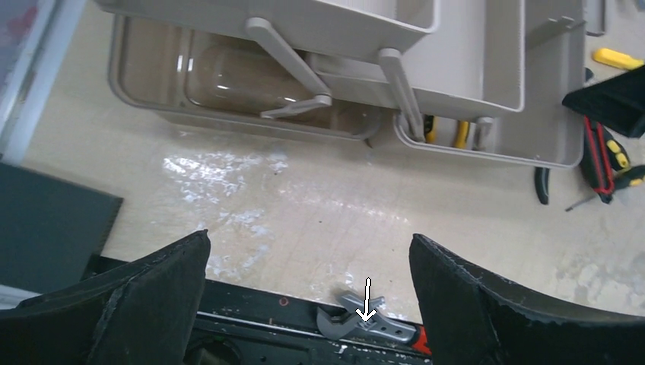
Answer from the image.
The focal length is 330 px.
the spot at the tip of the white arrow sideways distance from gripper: 51 millimeters to the right.
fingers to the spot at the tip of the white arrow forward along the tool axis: 52 millimeters.
